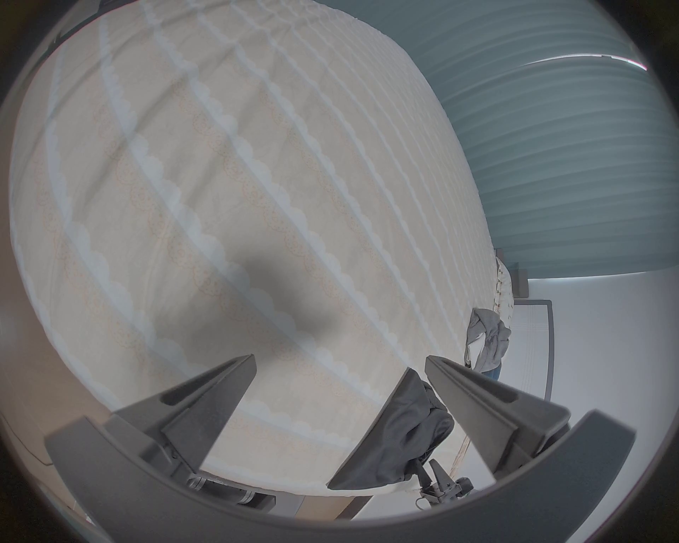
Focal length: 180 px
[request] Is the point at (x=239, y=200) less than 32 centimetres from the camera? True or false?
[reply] true
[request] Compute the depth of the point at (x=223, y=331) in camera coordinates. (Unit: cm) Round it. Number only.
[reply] 12
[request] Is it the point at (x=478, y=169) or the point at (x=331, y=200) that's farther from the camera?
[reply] point at (x=478, y=169)
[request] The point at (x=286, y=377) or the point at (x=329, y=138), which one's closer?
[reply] point at (x=286, y=377)
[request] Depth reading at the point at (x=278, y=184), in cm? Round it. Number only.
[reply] 16
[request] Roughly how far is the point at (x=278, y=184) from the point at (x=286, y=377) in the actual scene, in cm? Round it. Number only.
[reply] 18
